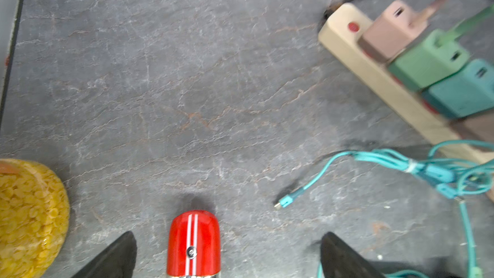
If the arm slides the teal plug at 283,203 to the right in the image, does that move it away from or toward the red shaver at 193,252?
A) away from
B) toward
A
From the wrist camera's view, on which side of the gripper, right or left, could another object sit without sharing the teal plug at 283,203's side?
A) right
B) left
B
